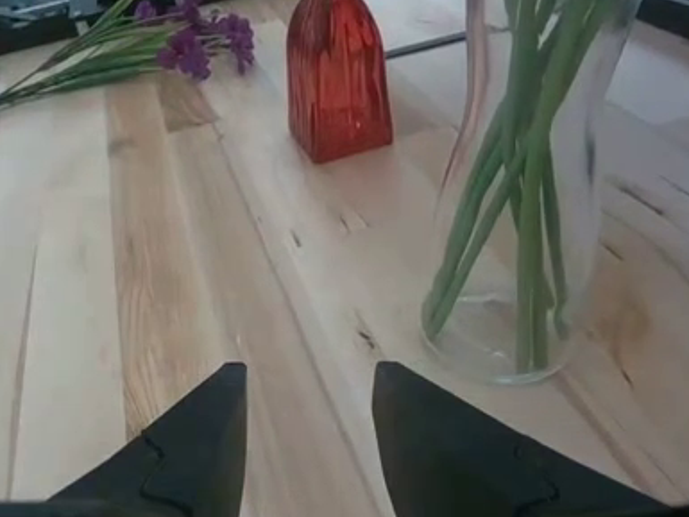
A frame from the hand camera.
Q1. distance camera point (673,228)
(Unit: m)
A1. Estimated at 0.287 m.

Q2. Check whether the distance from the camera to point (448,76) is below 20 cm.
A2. no

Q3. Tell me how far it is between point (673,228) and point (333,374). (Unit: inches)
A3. About 6.8 in, straight-line.

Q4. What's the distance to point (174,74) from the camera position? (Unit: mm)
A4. The depth is 482 mm.

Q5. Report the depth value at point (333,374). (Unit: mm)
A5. Point (333,374) sits about 228 mm away.

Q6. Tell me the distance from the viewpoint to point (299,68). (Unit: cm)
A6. It's roughly 33.8 cm from the lens.

